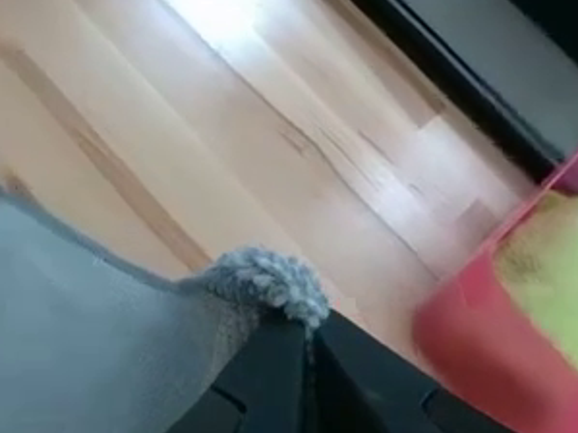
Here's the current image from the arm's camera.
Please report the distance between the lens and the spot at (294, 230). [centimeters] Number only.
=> 30.7
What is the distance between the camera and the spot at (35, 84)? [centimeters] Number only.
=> 28.3
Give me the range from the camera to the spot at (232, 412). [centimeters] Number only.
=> 6.7
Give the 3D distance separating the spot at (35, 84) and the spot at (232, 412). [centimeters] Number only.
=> 25.6
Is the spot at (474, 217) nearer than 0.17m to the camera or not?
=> no
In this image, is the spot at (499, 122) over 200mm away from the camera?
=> yes
